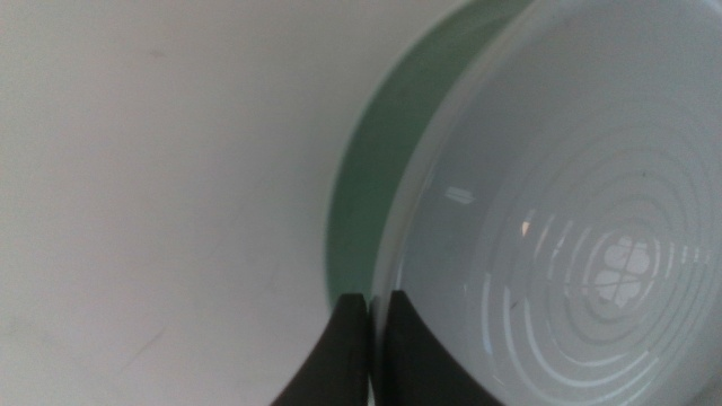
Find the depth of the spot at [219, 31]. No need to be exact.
roughly 0.16 m

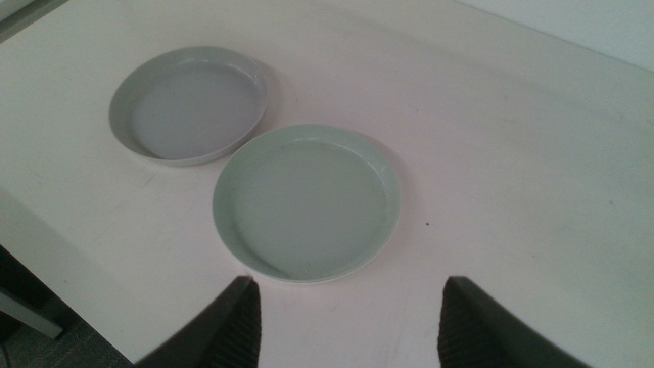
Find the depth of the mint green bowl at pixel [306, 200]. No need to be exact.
roughly 0.47 m

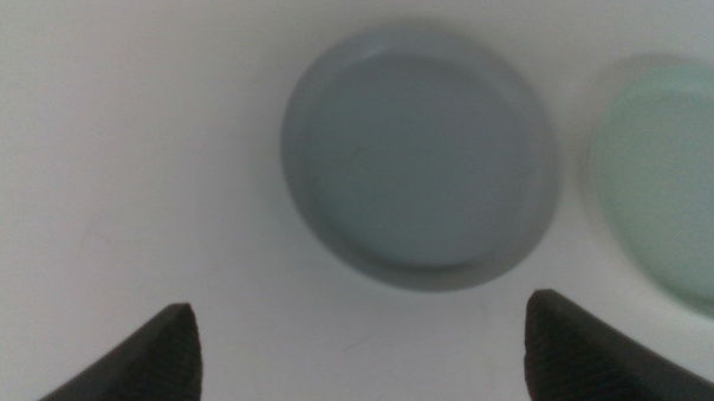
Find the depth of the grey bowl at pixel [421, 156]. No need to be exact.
roughly 0.35 m

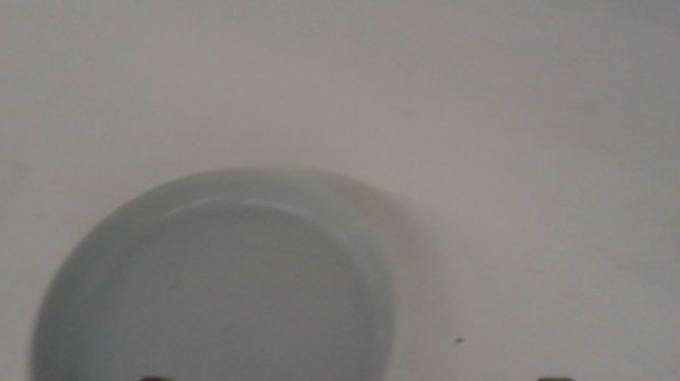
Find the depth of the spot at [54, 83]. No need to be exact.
roughly 0.56 m

